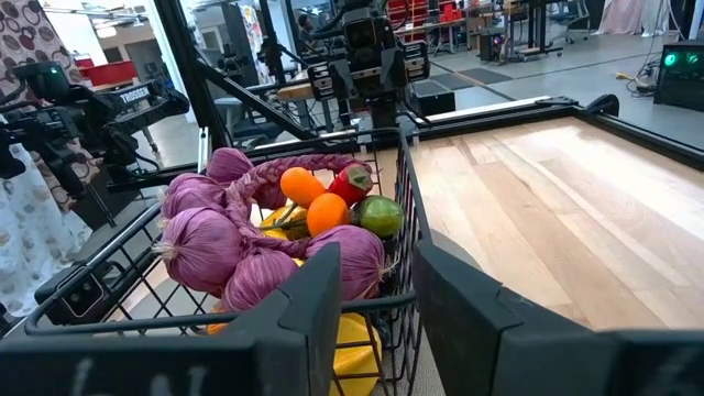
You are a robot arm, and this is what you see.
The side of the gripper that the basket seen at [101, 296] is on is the left.
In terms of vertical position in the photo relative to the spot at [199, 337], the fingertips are further up.
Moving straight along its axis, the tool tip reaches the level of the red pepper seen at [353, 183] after 206 mm.
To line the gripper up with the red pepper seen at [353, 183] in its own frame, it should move 9 mm left and 45 mm down.
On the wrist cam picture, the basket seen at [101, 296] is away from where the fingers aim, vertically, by 202 mm down.
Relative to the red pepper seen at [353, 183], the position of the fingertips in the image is lower.
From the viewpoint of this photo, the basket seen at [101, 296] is 415 mm away.
